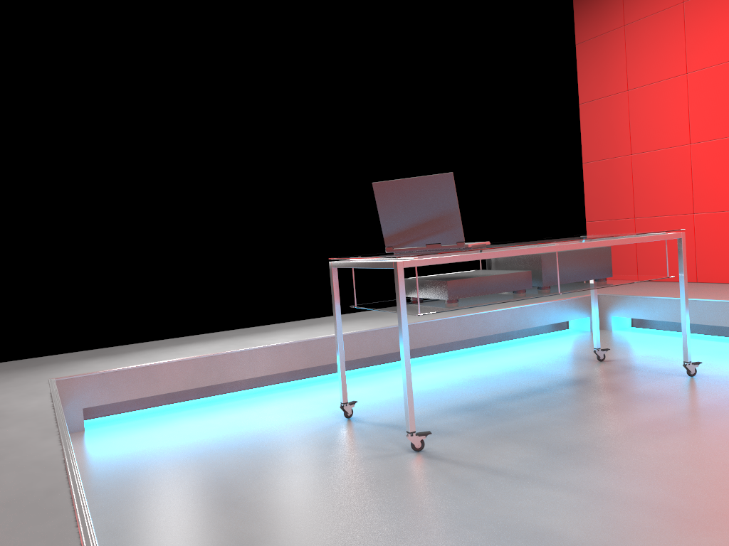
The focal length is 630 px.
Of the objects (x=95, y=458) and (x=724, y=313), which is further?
(x=724, y=313)

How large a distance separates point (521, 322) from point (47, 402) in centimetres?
278

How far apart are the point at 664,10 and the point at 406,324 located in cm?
379

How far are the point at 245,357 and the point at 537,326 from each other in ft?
6.41

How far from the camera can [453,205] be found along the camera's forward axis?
2314mm

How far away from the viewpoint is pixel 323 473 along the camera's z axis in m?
2.08

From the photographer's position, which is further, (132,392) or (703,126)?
(703,126)

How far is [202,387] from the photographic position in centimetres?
328

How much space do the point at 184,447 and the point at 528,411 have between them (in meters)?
1.39

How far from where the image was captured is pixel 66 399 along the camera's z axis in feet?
9.17

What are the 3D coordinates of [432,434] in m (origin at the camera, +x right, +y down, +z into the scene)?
(0.26, 0.61, 2.40)

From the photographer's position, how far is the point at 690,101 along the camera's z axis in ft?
14.7

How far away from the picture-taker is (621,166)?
506 cm

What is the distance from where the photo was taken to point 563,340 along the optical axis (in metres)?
4.10

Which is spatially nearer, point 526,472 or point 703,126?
point 526,472

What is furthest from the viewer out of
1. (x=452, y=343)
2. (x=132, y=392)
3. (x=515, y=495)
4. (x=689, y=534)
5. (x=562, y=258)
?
(x=452, y=343)

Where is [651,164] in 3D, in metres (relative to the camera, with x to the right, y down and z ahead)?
(2.19, -0.83, 4.82)

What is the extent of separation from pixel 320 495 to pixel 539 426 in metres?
0.94

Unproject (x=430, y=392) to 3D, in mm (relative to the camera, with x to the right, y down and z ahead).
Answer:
(315, 574, 3022)

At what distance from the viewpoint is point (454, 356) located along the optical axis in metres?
3.85

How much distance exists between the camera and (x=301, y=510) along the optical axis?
71.3 inches

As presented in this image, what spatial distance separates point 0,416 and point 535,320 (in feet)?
10.0

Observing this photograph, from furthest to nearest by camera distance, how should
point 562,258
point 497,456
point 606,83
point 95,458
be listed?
1. point 606,83
2. point 562,258
3. point 95,458
4. point 497,456
